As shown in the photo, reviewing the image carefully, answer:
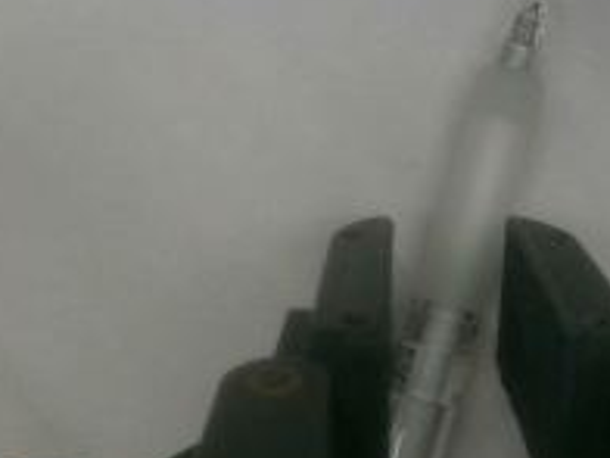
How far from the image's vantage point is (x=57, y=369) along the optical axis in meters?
0.12

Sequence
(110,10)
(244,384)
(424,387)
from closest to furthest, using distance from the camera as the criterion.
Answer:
(244,384) < (424,387) < (110,10)

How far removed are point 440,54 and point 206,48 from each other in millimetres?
41

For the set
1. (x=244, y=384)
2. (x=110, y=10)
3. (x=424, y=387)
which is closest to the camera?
(x=244, y=384)

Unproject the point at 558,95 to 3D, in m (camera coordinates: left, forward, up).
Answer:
(-0.044, 0.112, 0.023)

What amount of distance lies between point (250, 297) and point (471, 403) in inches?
1.59

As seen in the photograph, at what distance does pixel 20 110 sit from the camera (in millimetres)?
124

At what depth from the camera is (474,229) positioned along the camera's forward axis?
0.11 m

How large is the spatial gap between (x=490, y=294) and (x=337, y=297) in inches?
1.50

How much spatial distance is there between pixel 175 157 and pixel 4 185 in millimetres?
30

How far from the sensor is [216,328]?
11.6 centimetres

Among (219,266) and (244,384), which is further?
(219,266)

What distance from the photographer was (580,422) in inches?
2.61

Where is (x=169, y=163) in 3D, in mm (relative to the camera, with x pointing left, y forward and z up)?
(23, 119, 11)

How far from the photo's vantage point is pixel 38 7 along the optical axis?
126 millimetres

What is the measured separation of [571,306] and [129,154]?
0.263 ft

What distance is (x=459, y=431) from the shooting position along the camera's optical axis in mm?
108

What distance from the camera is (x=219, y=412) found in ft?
0.21

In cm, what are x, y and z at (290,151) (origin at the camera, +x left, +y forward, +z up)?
(0.2, 11.7, 1.3)

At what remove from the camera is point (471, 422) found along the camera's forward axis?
4.26 inches

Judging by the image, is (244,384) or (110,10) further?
(110,10)

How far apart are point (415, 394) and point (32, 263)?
0.07 metres

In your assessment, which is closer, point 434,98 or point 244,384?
point 244,384
